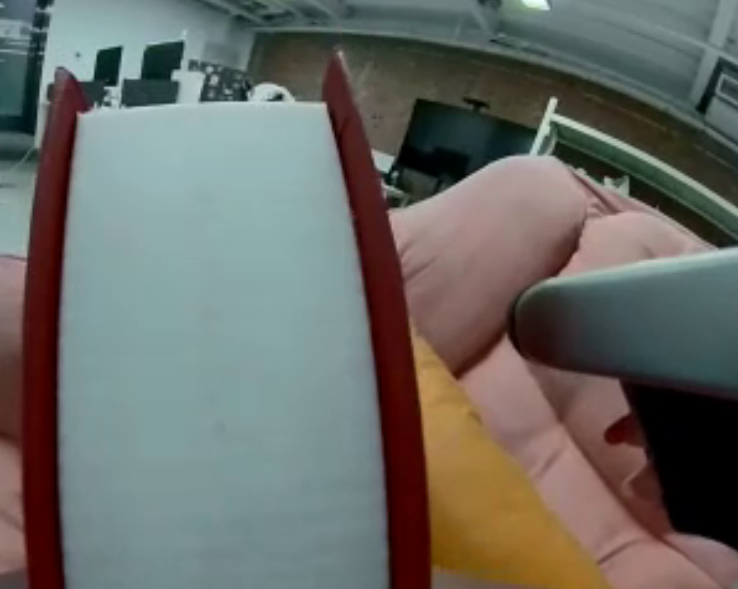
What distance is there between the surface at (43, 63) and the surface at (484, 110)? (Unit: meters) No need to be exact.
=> It's about 4.9 m.
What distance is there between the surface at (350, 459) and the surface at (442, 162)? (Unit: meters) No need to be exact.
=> It's about 4.0 m.
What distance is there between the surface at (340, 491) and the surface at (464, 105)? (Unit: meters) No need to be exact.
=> It's about 4.6 m.
